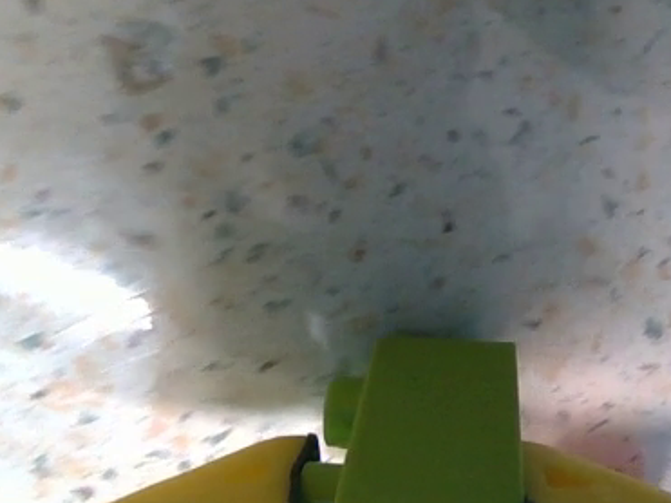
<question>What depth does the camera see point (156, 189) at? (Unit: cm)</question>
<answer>8.8 cm</answer>
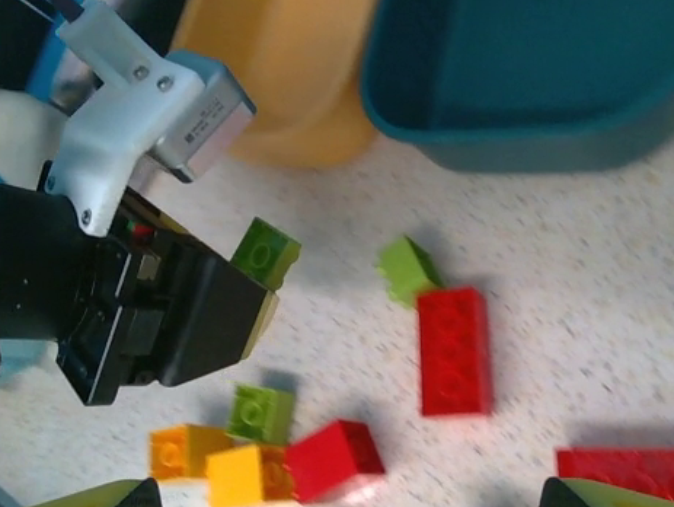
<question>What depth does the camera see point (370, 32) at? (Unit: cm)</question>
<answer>32.0 cm</answer>
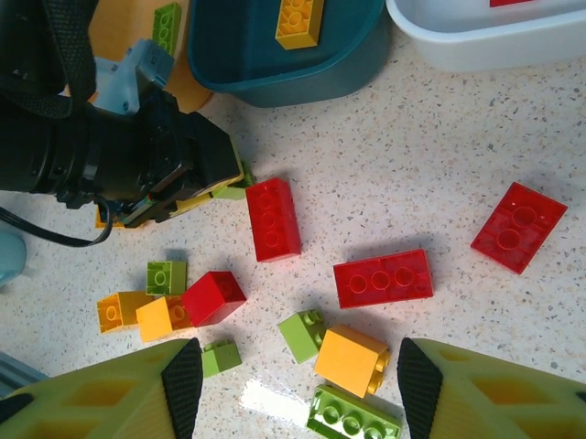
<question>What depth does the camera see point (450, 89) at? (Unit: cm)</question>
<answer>26.2 cm</answer>
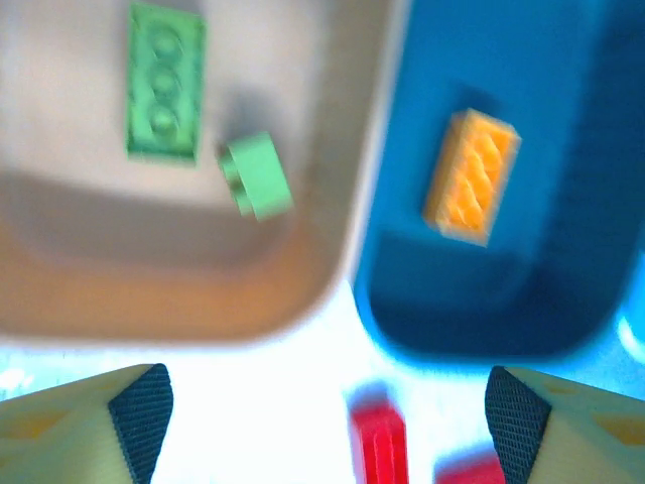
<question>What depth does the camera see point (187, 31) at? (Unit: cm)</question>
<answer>17.1 cm</answer>
